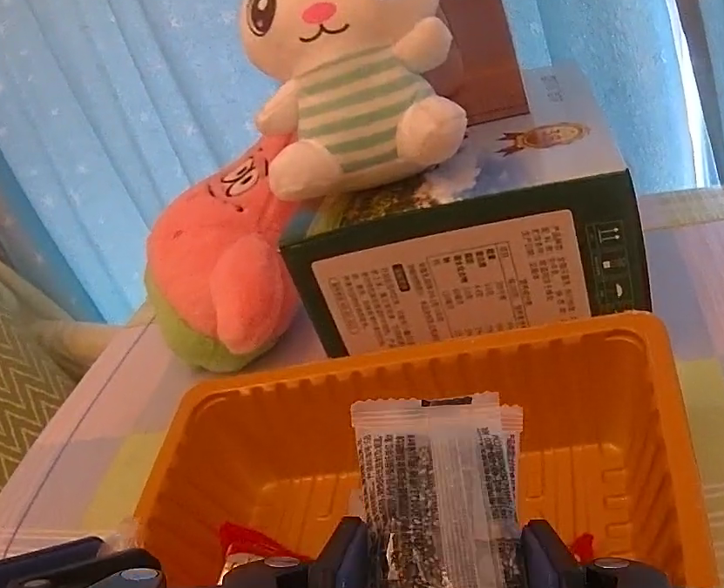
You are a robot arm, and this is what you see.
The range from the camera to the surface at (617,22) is 49.3 cm.
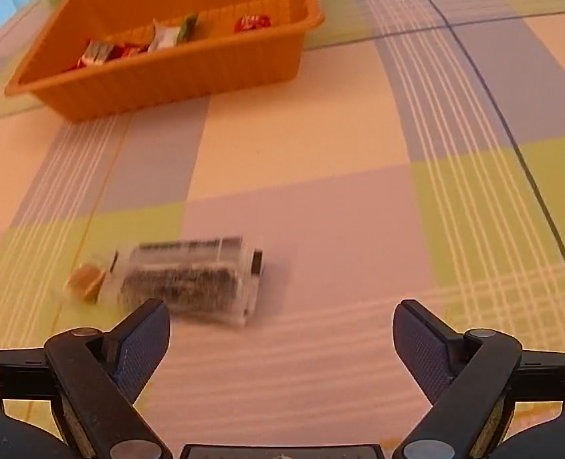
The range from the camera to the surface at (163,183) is 33.9 cm.
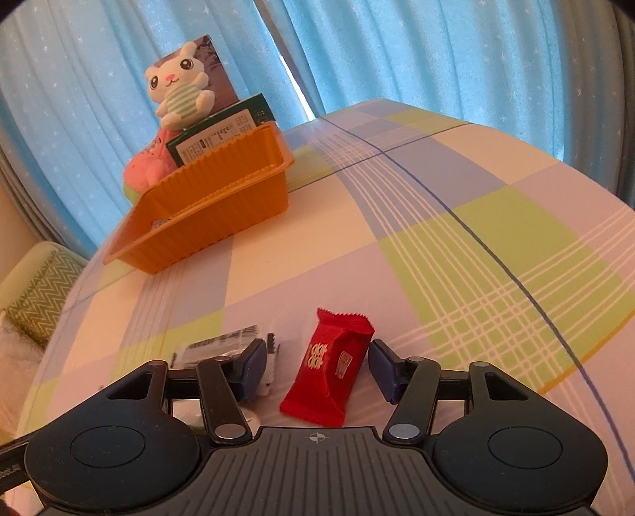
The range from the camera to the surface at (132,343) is 26.7 cm.
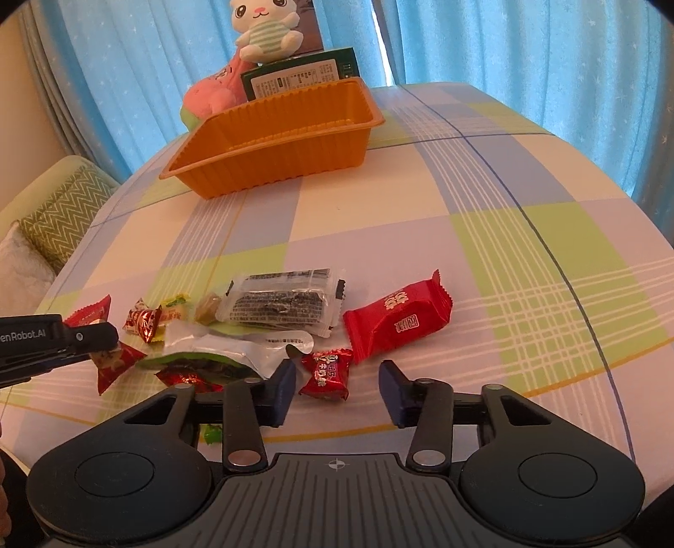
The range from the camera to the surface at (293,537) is 3.7 cm.
